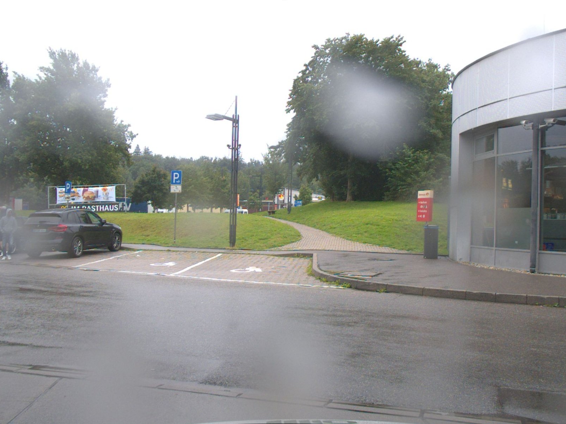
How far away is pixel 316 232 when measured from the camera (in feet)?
92.4

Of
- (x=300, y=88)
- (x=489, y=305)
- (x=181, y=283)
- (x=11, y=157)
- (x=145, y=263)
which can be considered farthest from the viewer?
(x=11, y=157)

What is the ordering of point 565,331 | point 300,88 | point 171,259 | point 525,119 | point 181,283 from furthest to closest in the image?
point 300,88 > point 171,259 > point 525,119 > point 181,283 > point 565,331

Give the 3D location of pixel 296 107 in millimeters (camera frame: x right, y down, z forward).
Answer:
(1066, -7669, 43777)

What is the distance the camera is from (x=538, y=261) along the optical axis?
45.4 ft

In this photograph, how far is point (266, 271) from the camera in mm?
15293

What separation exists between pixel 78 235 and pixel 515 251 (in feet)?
47.5

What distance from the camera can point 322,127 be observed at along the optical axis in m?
41.7

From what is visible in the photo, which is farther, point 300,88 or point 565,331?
point 300,88

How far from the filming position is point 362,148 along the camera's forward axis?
5032 centimetres

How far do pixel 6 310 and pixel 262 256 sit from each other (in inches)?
432

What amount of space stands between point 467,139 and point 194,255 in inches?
391

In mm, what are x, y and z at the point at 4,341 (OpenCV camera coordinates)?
(-3330, 1473, 6832)

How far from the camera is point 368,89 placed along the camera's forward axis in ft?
137

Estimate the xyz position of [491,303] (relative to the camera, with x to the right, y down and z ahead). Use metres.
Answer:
(3.62, 1.52, 9.92)

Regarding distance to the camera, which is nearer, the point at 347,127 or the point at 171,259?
the point at 171,259

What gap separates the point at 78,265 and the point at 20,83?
117 ft

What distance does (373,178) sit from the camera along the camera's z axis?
4940 centimetres

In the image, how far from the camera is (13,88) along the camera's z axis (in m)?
54.1

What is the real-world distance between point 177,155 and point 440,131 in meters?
22.8

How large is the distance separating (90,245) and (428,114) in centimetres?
2948

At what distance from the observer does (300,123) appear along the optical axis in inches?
1735
